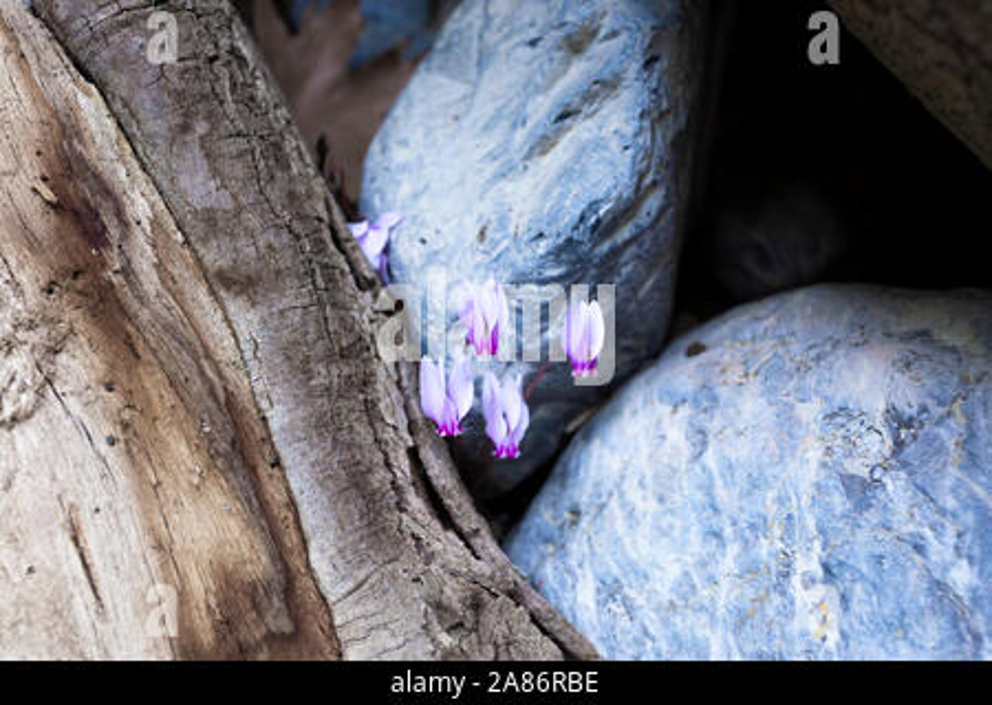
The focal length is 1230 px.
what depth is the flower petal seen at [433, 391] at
30.2 centimetres
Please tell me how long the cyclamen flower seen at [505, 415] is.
2.2 centimetres
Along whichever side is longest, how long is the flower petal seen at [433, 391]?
1.6 centimetres
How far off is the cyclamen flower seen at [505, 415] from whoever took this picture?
31.2 centimetres
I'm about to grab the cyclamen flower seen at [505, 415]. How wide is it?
1.1 centimetres
